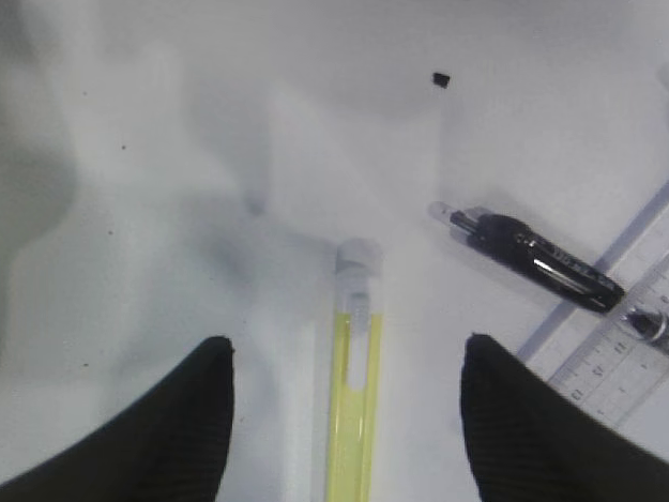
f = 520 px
Give the depth of point [66, 63] relative to the camera. Reply in plain English.
The distance from the camera to point [66, 63] is 155 mm.
I'd like the distance from the camera to point [110, 81]. Reply in plain English.
The distance from the camera to point [110, 81] is 157 mm.
Point [399, 34] is how far from point [66, 63]? Reply in plain English.
The real-world distance between point [66, 63] and point [399, 34] is approximately 98 mm.
Would you say point [563, 458] or point [521, 93] is farther from the camera? Reply in plain English.
Out of point [563, 458] and point [521, 93], the one further from the camera is point [521, 93].
If you stretched a string from point [189, 118] straight to point [110, 81], how long would it be? Reply in plain English.
The 3D distance between point [189, 118] and point [110, 81] comes to 25 mm.
Where along the depth axis is point [189, 118], counting from the camera? Reply in plain English.
Point [189, 118] appears at a camera distance of 160 mm.
